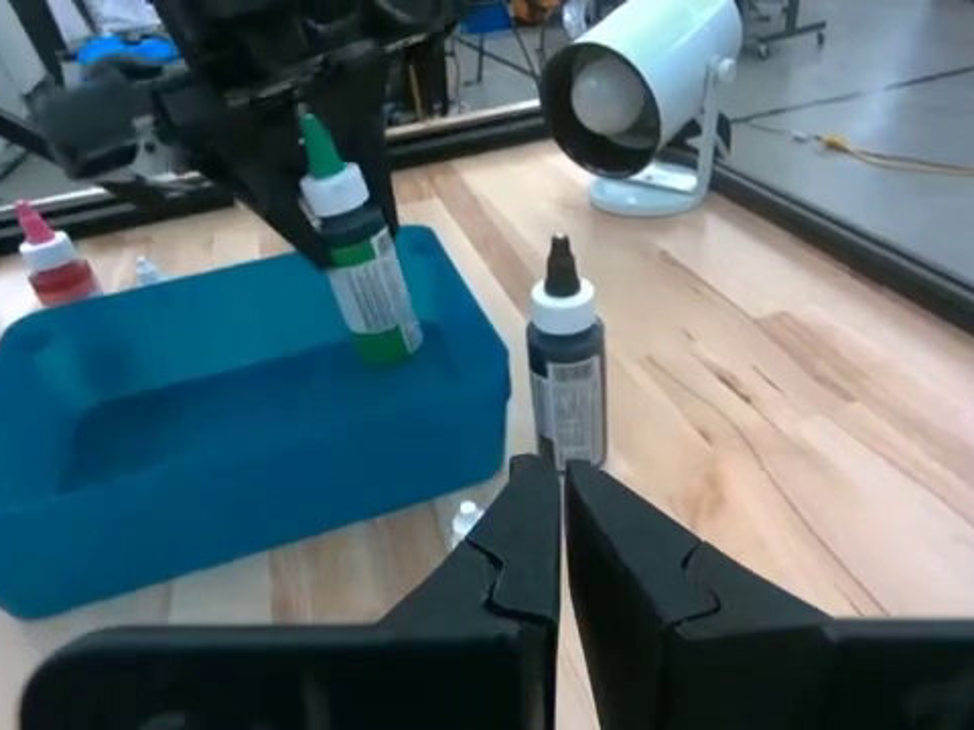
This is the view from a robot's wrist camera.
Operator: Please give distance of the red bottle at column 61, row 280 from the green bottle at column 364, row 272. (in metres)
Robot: 0.233
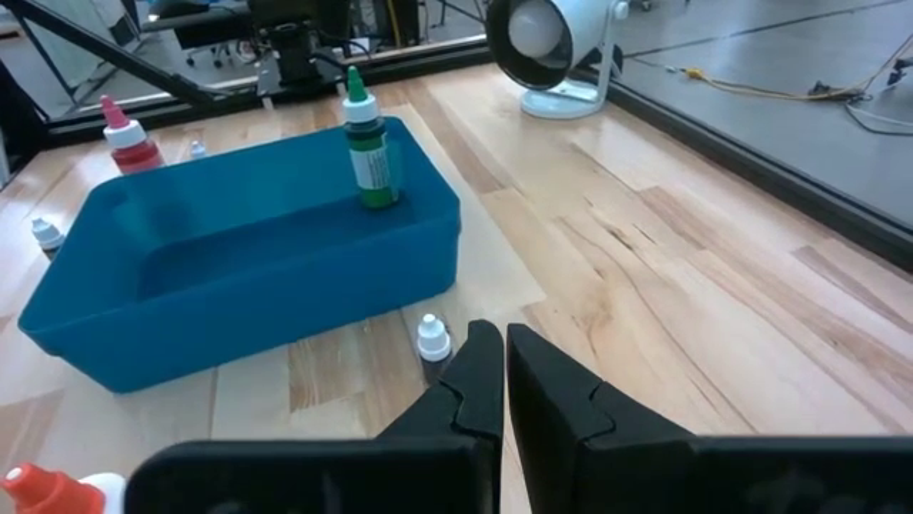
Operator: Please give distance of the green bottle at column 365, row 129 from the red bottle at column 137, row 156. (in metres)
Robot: 0.201
